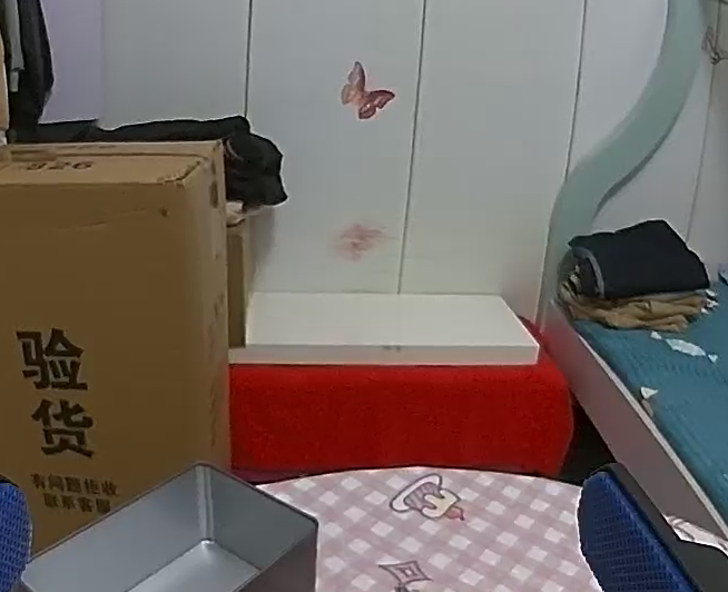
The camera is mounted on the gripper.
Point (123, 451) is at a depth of 1.016 meters.
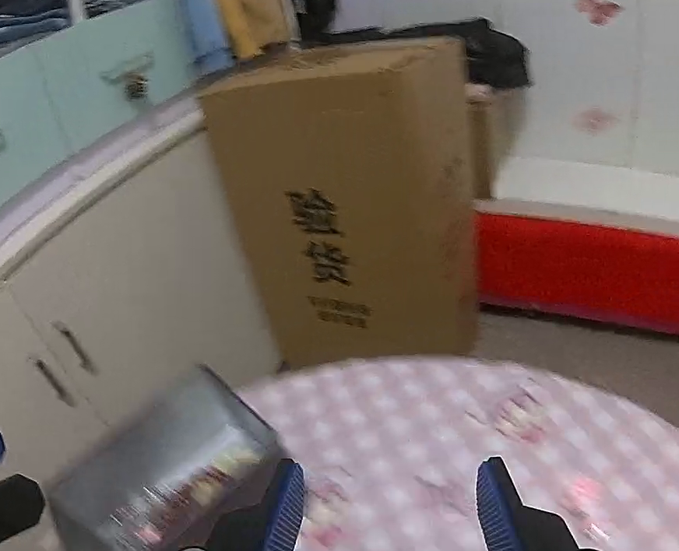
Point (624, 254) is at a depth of 1.032 meters.
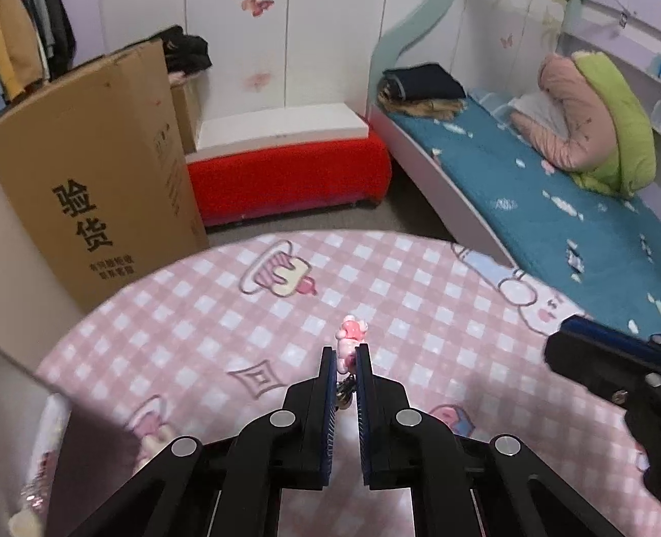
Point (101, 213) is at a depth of 0.614 meters.
